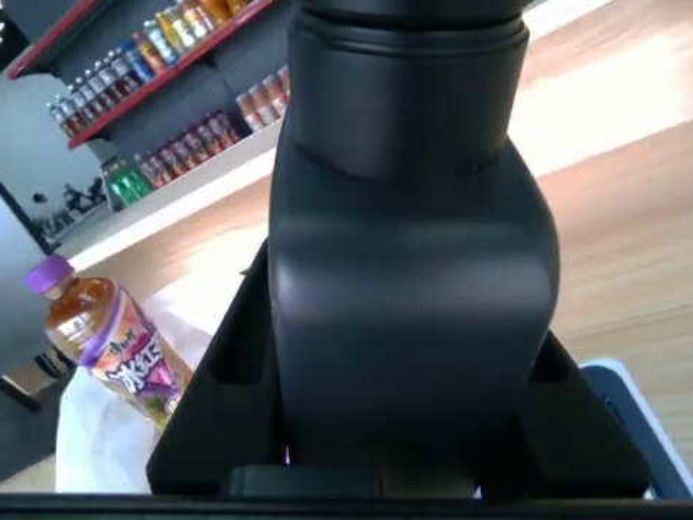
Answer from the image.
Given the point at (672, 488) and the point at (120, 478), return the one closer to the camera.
The point at (672, 488).
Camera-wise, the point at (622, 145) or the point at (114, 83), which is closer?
The point at (622, 145).
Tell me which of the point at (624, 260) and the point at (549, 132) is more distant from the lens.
The point at (549, 132).
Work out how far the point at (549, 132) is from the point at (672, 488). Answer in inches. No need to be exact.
Roughly 13 in.
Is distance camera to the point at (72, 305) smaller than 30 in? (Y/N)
Y.
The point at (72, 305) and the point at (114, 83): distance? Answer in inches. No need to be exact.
Roughly 68 in.
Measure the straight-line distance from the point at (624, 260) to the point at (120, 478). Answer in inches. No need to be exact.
Roughly 16 in.
